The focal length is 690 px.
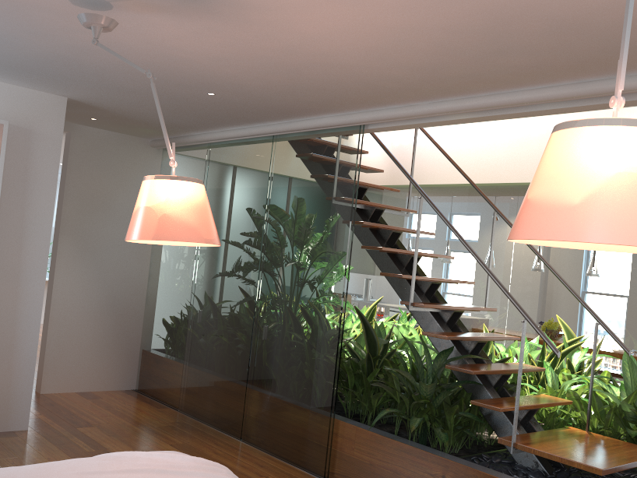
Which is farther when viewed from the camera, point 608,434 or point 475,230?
point 475,230

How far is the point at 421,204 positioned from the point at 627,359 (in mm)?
1610

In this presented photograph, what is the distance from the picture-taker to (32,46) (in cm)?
359

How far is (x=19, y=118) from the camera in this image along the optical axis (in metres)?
4.64

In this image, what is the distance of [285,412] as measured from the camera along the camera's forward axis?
4745mm

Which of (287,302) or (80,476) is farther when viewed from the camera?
(287,302)

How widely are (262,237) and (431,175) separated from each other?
2509mm

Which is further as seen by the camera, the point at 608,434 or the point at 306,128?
the point at 306,128

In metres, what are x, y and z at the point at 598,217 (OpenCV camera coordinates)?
(0.49, -0.04, 1.23)

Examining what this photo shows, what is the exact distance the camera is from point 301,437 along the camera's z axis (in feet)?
15.1

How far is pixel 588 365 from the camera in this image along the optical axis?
17.8 ft

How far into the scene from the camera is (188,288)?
5916 mm

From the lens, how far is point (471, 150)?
6659 millimetres

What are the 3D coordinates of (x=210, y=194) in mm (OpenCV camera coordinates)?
(-901, -374, 5738)

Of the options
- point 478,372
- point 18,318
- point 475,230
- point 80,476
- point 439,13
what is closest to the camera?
point 80,476

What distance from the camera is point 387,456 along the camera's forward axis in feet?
13.5

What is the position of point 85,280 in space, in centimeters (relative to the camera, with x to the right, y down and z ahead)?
(-207, 37, 608)

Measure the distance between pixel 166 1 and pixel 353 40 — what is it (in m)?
0.81

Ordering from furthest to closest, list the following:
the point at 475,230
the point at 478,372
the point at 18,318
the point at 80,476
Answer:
the point at 475,230
the point at 18,318
the point at 478,372
the point at 80,476

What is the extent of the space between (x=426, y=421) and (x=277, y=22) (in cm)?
249

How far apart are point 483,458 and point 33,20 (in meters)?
3.33

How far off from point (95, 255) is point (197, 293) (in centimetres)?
110

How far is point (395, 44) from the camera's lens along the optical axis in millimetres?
2985
